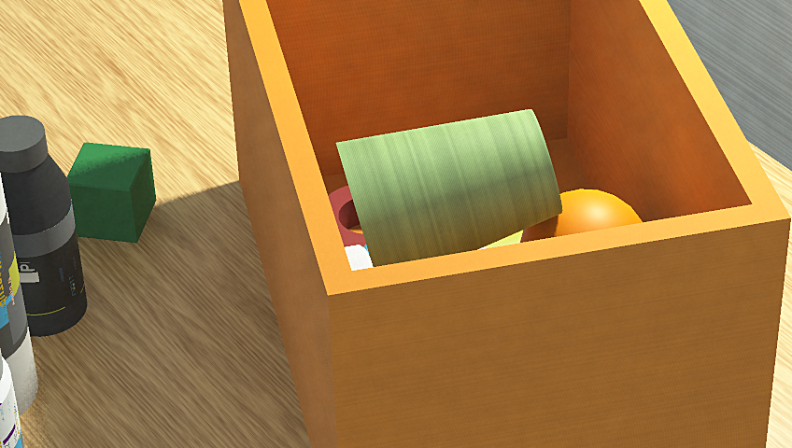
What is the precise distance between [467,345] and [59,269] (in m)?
0.273

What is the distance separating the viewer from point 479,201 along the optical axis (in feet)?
3.159

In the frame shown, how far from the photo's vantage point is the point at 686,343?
0.966m

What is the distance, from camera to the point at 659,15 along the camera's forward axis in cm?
105.2

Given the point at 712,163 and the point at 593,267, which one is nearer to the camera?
the point at 593,267

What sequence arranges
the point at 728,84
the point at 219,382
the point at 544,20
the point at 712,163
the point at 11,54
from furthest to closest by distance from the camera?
the point at 728,84 → the point at 11,54 → the point at 544,20 → the point at 219,382 → the point at 712,163

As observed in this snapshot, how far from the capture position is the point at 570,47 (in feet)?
3.982

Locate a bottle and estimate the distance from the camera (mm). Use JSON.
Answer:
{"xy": [41, 228], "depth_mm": 1099}

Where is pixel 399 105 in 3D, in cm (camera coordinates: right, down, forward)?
(0.2, -6.6, 121.4)

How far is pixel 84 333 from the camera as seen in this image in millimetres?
1143

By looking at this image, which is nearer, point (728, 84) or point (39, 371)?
point (39, 371)

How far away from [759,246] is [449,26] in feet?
0.992

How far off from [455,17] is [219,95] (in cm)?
18.2

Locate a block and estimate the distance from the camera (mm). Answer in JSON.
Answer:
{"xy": [111, 191], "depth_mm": 1177}

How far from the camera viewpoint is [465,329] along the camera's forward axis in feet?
3.057

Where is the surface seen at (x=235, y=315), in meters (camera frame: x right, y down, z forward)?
(-0.084, 0.048, 1.151)

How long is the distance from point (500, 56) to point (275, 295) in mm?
191

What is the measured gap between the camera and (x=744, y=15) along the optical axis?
1518 millimetres

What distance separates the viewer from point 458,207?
3.155 ft
